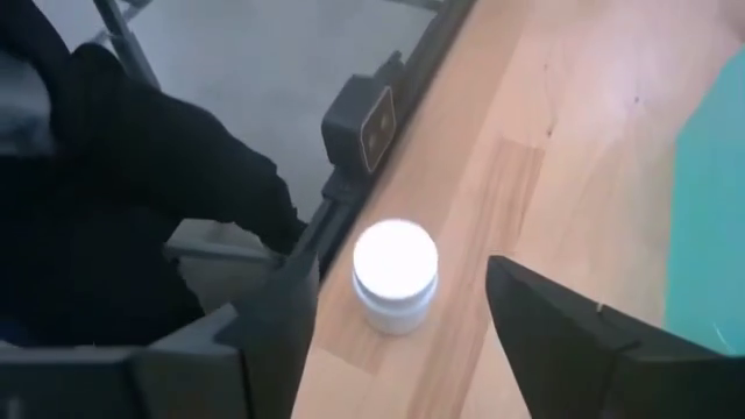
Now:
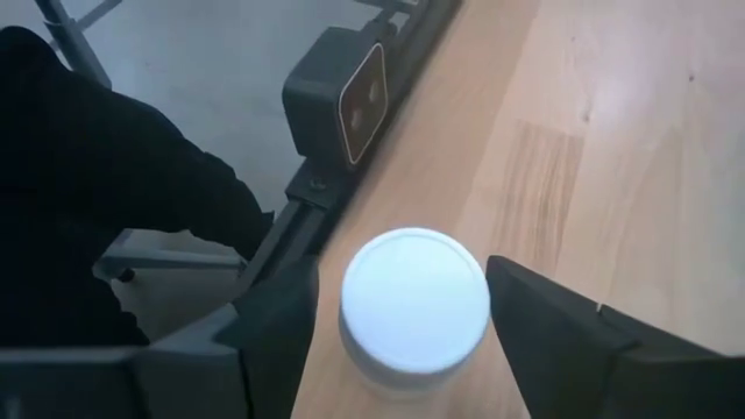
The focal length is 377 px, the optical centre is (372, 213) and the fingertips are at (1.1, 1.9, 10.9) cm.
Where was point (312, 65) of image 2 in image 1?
[342, 106]
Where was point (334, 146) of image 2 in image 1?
[357, 160]
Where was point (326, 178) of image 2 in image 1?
[351, 182]
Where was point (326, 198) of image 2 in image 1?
[351, 197]
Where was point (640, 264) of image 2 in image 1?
[578, 243]
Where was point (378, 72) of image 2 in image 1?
[388, 107]
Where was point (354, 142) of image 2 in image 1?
[371, 157]
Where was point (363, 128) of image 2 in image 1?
[377, 147]
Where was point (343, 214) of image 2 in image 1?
[363, 208]
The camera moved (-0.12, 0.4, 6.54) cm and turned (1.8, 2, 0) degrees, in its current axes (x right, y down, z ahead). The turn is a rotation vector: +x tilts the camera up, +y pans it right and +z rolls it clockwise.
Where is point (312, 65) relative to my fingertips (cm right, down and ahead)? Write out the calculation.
Same point in image 1: (342, 106)
Lens distortion: small
With the camera's turn undone = (342, 106) rotated by (-1.8, -2, 0) degrees = (329, 118)
Disparity in y = 118 - 65 = 53 px
Pixels from centre = 118 - 213 = -95 px
Depth = (focal length * move down - pixels from centre * move ahead) / disparity = (377 * 0.4 - (-95) * 6.54) / 53 = (150.8 - (-621.3)) / 53 = 772.1 / 53 = 14.6 cm
Right of the camera = (x - centre x) * depth / focal length = (312 - 372) * 14.6 / 377 = -2.3 cm
Down from the camera = (y - centre y) * depth / focal length = (65 - 213) * 14.6 / 377 = -5.7 cm
Offset = (right, down, depth) - fingertips = (-2.3, -5.7, 14.6) - (1.1, 1.9, 10.9) = (-3.4, -7.6, 3.7) cm
If I closed now, would that point be between the fingertips? no
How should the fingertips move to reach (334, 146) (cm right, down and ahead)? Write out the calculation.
Same point in image 1: (357, 160)
Lens distortion: small
With the camera's turn undone = (357, 160) rotated by (-1.8, -2, 0) degrees = (344, 172)
Disparity in y = 172 - 146 = 26 px
Pixels from centre = 172 - 213 = -41 px
Depth = (focal length * move down - pixels from centre * move ahead) / disparity = (377 * 0.4 - (-41) * 6.54) / 26 = (150.8 - (-268.14)) / 26 = 418.94 / 26 = 16.1 cm
Right of the camera = (x - centre x) * depth / focal length = (334 - 372) * 16.1 / 377 = -1.6 cm
Down from the camera = (y - centre y) * depth / focal length = (146 - 213) * 16.1 / 377 = -2.9 cm
Offset = (right, down, depth) - fingertips = (-1.6, -2.9, 16.1) - (1.1, 1.9, 10.9) = (-2.7, -4.8, 5.2) cm
If I closed now, would that point be between the fingertips? no
